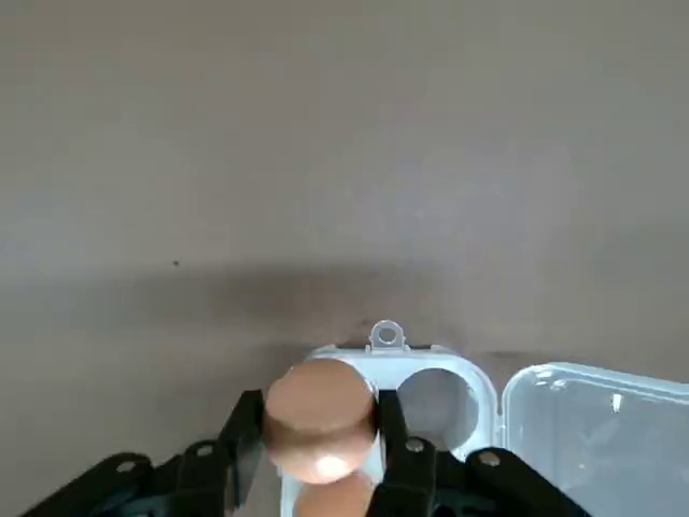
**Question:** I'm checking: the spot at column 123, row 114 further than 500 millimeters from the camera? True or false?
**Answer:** False

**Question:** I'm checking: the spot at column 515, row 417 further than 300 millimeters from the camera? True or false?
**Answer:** False

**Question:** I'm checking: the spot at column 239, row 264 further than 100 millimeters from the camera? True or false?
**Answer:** True

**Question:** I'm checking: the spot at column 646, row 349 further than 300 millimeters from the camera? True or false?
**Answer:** False

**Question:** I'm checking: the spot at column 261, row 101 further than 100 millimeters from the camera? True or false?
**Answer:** True

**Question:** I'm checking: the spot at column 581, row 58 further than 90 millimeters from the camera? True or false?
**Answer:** True

